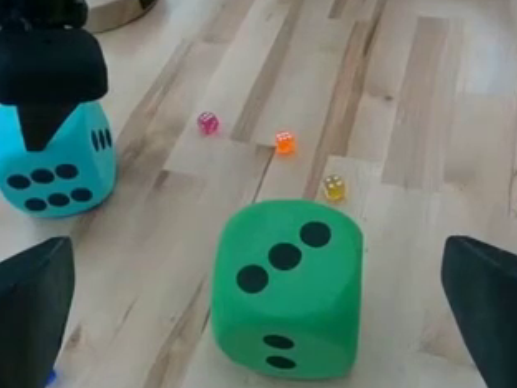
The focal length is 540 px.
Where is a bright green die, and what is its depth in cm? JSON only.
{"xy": [287, 274], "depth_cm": 27.9}
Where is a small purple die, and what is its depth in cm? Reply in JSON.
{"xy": [206, 121], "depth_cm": 47.5}
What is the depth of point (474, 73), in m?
0.464
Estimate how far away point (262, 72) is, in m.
0.516
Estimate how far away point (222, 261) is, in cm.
29.3
